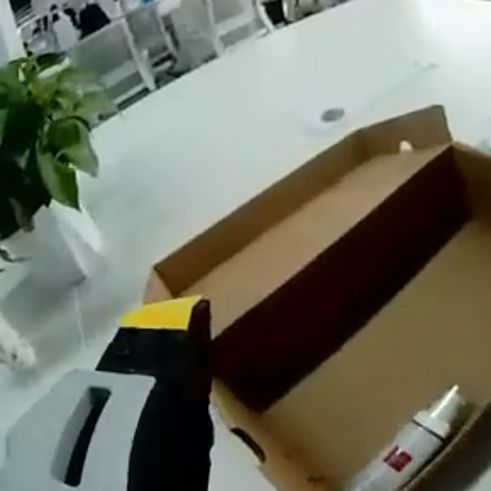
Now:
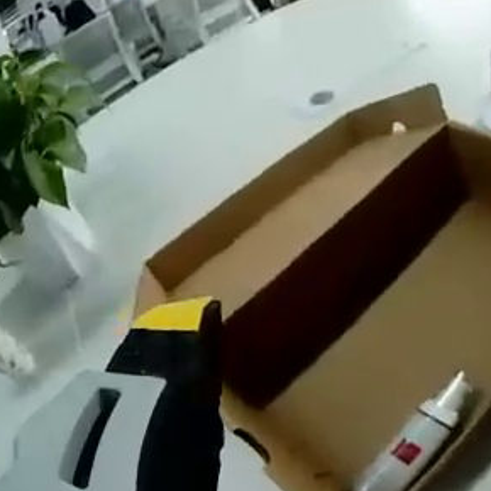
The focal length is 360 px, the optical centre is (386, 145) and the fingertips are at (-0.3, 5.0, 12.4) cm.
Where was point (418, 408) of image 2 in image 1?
[412, 418]
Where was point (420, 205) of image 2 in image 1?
[424, 223]
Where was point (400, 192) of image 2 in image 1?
[404, 210]
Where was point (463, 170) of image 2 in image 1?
[466, 190]
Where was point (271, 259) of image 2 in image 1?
[276, 270]
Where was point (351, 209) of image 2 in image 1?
[355, 225]
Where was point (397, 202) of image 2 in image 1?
[400, 219]
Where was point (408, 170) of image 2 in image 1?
[413, 189]
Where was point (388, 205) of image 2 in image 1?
[392, 222]
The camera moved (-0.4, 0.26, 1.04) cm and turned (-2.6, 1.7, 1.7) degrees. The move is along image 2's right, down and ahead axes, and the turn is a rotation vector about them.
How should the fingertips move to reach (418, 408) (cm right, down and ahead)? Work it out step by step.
Match in image 1: (412, 418)
Lens distortion: too large to triangulate
Depth ≈ 19.2 cm
Right of the camera ≈ 2.1 cm
Down from the camera ≈ 17.5 cm
From the fingertips = (right, down, depth) - fingertips = (2.1, 17.5, 19.2) - (-0.3, 5.0, 12.4) = (2.4, 12.5, 6.8) cm
Between the fingers? no
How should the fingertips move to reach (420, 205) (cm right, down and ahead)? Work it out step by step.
Match in image 1: (424, 223)
Lens distortion: small
Without the rotation = (424, 223) rotated by (2.6, -1.7, -1.7) degrees = (415, 205)
Shift in x = 415 - 420 = -5 px, too small to triangulate
Depth ≈ 32.1 cm
Right of the camera = (x - centre x) · depth / focal length = (420 - 386) · 32.1 / 360 = 3.0 cm
Down from the camera = (y - centre y) · depth / focal length = (205 - 145) · 32.1 / 360 = 5.3 cm
From the fingertips = (right, down, depth) - fingertips = (3.0, 5.3, 32.1) - (-0.3, 5.0, 12.4) = (3.3, 0.3, 19.7) cm
Between the fingers? no
